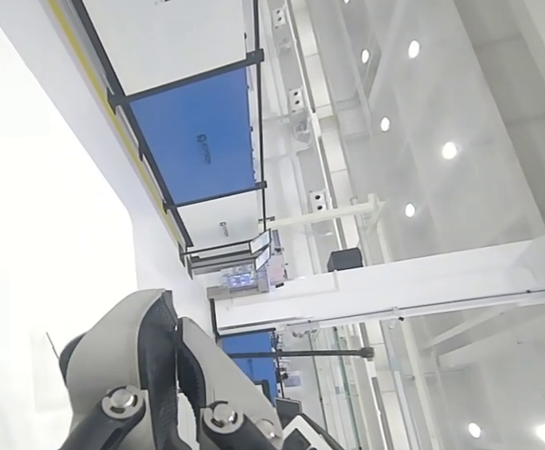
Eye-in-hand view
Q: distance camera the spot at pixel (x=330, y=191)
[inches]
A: 236.2 inches
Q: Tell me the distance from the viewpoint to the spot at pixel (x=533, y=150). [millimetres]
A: 3944 millimetres
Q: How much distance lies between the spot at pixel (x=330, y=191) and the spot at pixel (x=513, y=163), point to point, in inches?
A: 90.6 inches
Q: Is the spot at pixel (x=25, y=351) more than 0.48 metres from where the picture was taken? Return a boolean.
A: false
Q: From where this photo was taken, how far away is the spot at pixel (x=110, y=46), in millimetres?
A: 2250 millimetres
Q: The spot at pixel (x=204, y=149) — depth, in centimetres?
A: 313.5 centimetres
